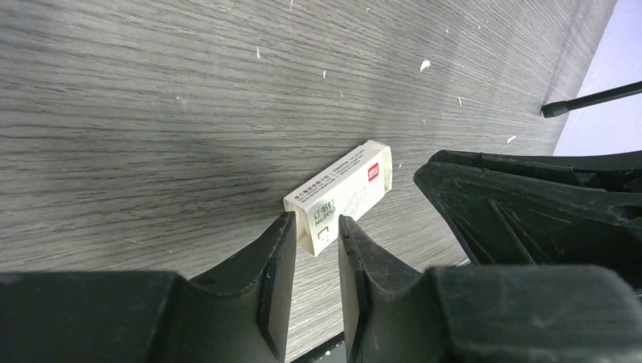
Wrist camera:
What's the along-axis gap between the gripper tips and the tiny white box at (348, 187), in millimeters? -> 17
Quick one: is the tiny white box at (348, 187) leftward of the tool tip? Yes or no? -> no
